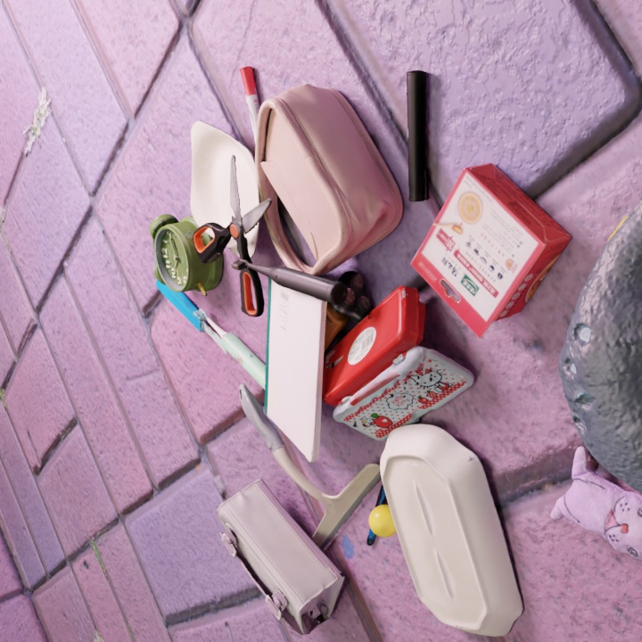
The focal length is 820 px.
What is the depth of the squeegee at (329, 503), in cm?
113.9
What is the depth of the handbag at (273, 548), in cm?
119.7
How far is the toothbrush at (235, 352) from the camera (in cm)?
121.0
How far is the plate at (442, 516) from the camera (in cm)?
94.4
